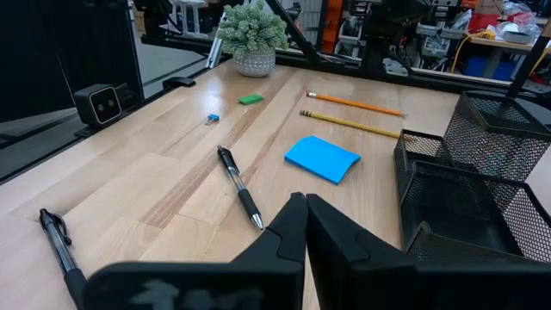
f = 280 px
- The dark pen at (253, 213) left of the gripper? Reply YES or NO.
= YES.
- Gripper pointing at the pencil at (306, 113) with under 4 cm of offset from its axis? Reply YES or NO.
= NO.
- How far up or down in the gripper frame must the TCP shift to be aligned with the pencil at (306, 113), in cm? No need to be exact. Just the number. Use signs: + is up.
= -4
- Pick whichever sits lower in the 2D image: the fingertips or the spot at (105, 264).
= The spot at (105, 264).
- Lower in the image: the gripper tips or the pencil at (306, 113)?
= The gripper tips.
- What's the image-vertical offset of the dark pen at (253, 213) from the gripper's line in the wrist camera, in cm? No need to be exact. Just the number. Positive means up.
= -9
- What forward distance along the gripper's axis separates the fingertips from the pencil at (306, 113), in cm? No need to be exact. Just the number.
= 38
